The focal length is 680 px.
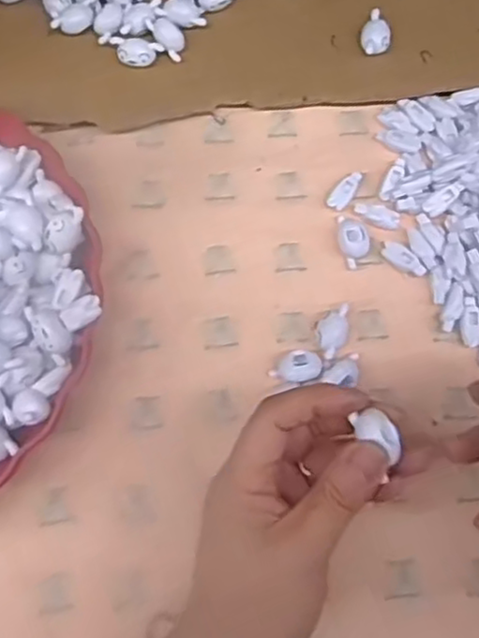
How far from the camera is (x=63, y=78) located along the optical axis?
1.397 feet

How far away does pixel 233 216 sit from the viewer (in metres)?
0.414

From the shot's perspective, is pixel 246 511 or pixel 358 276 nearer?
pixel 246 511

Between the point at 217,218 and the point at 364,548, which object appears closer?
the point at 364,548

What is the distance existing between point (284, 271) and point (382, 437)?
144mm

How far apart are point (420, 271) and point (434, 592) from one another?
169mm

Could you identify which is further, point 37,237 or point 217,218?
point 217,218

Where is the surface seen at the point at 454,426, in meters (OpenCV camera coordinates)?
(0.118, 0.058, 0.380)

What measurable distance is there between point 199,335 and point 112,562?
0.410 ft

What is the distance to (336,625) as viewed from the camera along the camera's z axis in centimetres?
36.8

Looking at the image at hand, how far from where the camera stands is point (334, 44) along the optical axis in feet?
1.388

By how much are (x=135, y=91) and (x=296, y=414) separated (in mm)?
239

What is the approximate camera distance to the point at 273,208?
0.418 m

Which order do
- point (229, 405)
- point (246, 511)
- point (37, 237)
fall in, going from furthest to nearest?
point (229, 405)
point (37, 237)
point (246, 511)

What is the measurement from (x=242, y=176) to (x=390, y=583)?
0.797 feet

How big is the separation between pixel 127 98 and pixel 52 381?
0.601 ft

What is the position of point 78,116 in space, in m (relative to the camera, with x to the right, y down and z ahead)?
(-0.102, -0.128, 0.418)

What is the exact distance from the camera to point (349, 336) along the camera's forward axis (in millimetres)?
397

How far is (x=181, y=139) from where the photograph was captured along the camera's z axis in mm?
432

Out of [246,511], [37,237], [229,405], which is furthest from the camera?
[229,405]

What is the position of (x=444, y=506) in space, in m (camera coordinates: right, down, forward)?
(0.109, 0.098, 0.372)

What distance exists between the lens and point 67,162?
0.427 m

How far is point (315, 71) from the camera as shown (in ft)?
1.377
